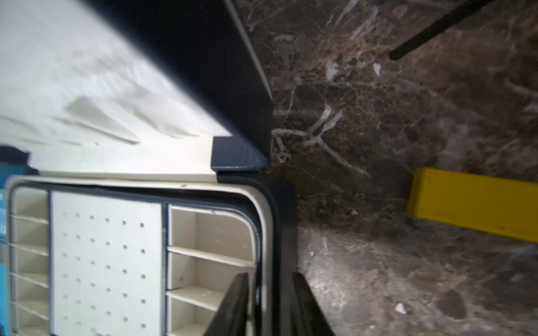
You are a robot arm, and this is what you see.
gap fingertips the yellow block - 12.9 cm.
